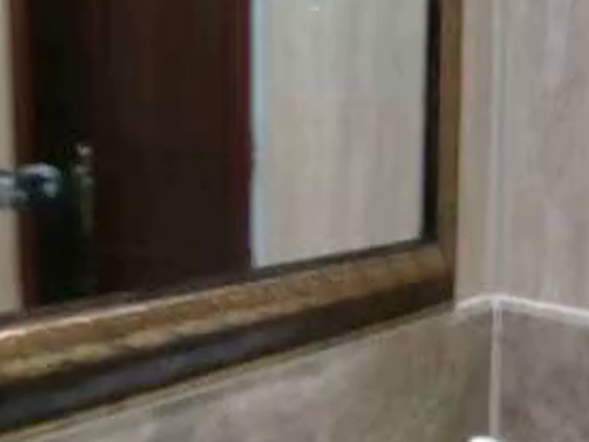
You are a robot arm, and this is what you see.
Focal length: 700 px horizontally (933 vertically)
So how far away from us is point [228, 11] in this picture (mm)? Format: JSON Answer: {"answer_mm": 991}
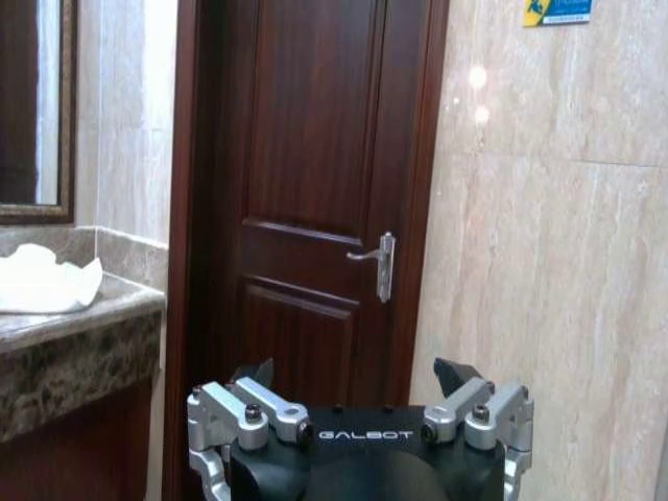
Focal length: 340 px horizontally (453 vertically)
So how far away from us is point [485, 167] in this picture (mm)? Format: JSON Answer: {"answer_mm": 766}
